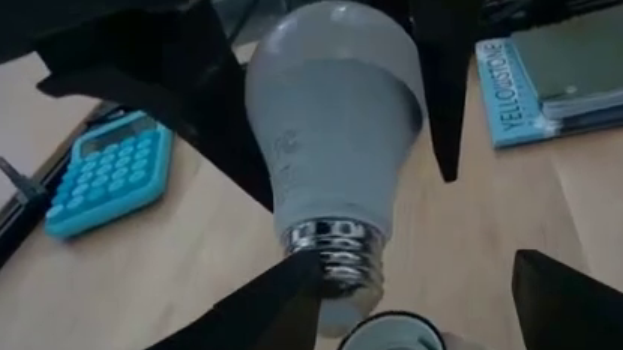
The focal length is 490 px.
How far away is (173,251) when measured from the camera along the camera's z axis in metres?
0.390

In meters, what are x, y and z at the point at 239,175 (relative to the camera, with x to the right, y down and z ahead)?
(-0.023, 0.000, 0.167)

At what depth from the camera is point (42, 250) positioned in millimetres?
467

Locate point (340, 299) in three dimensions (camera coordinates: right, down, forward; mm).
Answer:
(7, 30, 118)

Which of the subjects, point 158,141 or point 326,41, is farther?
point 158,141

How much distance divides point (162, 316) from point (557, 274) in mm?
302

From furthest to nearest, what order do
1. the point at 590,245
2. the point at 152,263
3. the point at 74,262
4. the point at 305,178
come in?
the point at 74,262 > the point at 152,263 > the point at 590,245 > the point at 305,178

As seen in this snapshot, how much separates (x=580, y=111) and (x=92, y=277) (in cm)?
39.0

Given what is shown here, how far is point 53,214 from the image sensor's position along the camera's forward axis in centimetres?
44.9

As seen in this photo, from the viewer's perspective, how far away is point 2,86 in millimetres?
973

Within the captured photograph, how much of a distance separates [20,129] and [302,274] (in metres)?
0.768

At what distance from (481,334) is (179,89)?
0.187m

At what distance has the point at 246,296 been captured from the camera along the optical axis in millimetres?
81

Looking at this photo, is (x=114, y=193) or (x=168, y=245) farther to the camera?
(x=114, y=193)

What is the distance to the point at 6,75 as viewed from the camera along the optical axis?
1025mm

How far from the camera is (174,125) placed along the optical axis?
0.510ft

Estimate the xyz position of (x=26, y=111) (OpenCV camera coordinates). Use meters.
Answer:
(-0.427, -0.095, 0.792)

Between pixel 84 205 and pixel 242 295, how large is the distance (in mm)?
407

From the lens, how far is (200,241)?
389mm

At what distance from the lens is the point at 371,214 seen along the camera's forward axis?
0.406ft

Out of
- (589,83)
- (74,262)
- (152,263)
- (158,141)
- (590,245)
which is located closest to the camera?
(590,245)

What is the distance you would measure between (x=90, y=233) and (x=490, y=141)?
1.161ft

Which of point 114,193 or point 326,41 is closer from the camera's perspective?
point 326,41
